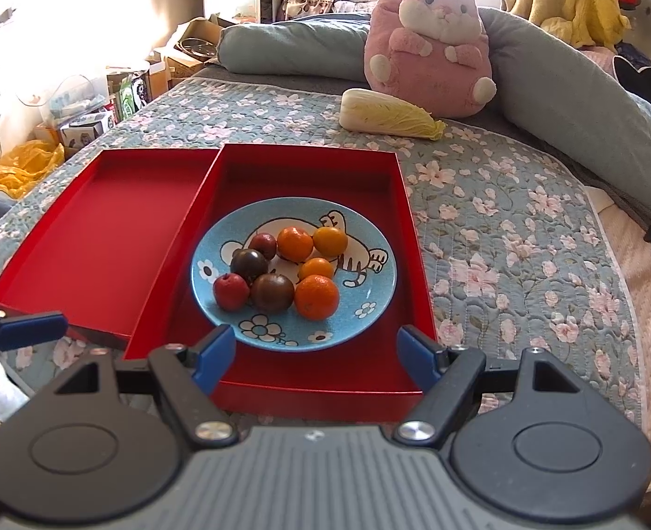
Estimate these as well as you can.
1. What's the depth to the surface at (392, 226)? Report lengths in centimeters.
~40.5 centimeters
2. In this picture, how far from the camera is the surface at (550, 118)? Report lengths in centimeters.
~62.1 centimeters
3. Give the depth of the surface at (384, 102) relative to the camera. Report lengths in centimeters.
~57.4 centimeters
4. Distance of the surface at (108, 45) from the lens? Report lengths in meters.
~1.264 meters
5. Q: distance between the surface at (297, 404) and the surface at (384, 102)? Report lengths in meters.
~0.534 meters
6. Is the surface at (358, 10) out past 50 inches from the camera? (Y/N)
Y
